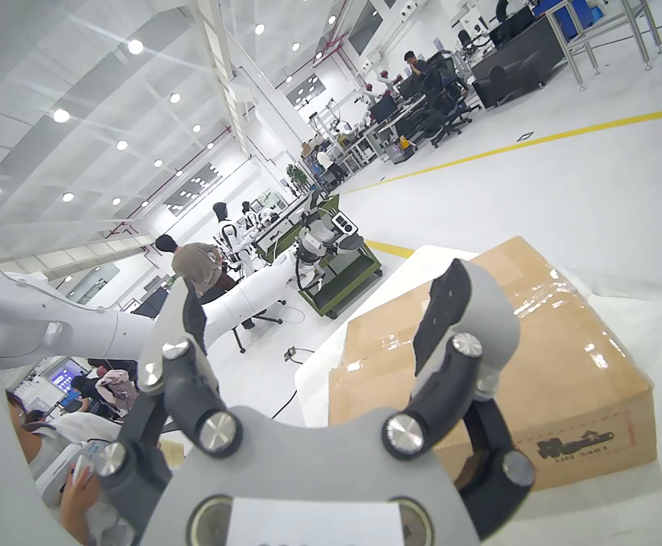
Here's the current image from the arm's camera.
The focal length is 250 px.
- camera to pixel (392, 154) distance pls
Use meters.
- 4.193 m.
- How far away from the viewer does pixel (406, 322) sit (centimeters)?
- 37.8 cm.
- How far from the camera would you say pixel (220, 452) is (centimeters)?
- 5.2 cm.
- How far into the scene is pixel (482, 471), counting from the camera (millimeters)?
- 58 mm.
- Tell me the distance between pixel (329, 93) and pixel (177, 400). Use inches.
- 300.8 in.
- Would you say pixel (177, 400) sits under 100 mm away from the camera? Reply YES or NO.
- YES.
